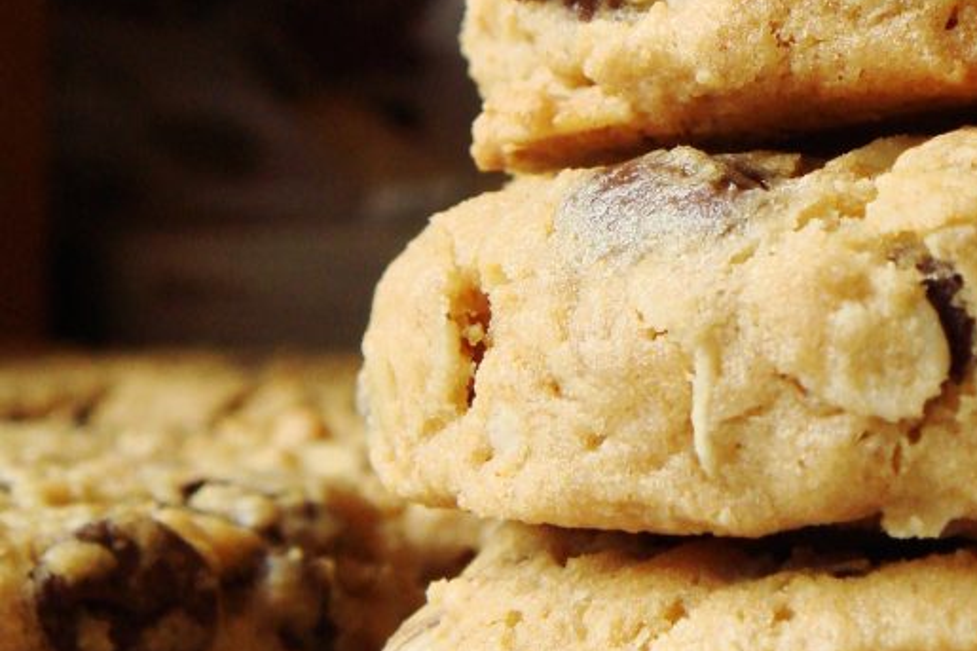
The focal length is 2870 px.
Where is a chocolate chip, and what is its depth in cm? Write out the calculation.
Pixel: (659, 200)
Edges: (556, 223), (771, 173)
Size in pixels = √((771 - 556)² + (223 - 173)²) = 221 px
Actual size ≈ 1.0 cm
Depth = focal length × actual size / size in pixels = 2870 × 1.0 / 221 = 13.0 cm
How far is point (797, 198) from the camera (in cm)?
12.7
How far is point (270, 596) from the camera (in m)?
0.16
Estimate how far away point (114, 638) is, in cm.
15.4
